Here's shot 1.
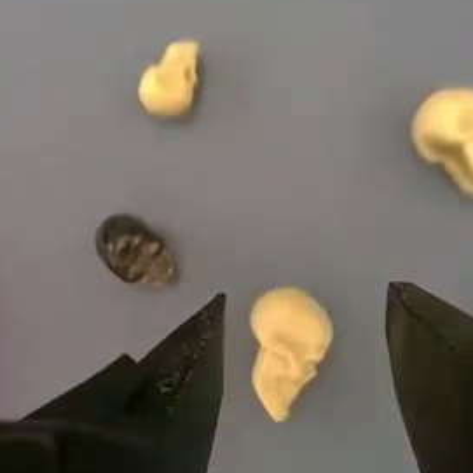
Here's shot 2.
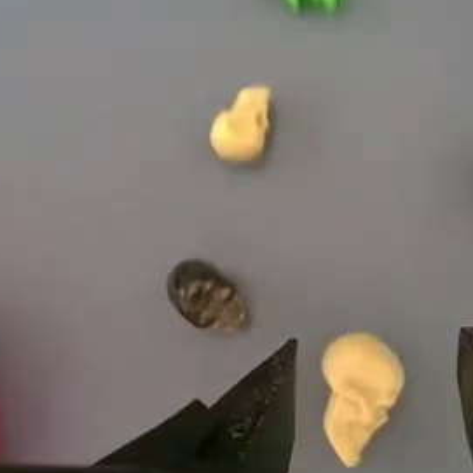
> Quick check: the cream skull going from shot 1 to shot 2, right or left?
Right
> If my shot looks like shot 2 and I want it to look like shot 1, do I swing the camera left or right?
Right
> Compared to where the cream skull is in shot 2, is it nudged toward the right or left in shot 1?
Left
